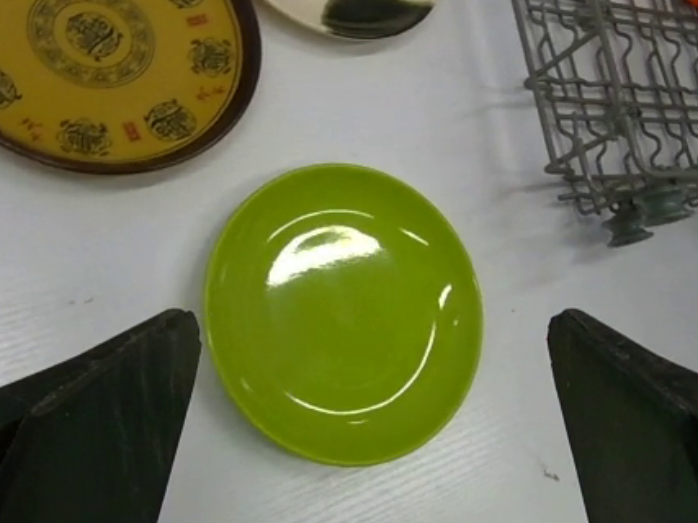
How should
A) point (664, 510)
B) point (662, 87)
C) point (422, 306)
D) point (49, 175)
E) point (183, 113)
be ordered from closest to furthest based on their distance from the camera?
point (664, 510) → point (49, 175) → point (183, 113) → point (422, 306) → point (662, 87)

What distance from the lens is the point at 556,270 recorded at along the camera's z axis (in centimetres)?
39.5

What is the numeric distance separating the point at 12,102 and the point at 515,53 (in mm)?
301

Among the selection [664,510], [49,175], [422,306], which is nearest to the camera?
[664,510]

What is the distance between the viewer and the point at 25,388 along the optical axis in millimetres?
101

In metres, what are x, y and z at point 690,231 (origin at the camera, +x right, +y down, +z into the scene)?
(0.256, -0.023, 0.459)

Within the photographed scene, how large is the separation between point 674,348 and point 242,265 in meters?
0.305

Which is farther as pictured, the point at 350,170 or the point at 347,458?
the point at 350,170

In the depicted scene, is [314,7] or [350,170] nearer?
[350,170]

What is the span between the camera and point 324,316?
31.9cm

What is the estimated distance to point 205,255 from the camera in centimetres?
30.6

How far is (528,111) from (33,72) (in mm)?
288

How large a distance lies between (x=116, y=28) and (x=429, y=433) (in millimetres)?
248

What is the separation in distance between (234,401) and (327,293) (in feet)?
0.234

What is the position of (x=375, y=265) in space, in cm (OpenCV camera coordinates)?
(1.4, 0.2, 33.7)

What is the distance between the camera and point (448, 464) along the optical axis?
13.20 inches

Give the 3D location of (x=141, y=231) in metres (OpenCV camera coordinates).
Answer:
(-0.093, -0.014, 0.297)

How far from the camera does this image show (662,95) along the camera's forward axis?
0.477 m

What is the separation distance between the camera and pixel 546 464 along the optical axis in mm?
361

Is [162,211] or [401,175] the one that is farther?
[401,175]

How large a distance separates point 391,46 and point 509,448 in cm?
24.3

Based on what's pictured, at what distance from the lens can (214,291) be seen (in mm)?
291

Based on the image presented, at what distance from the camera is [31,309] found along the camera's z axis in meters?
0.272
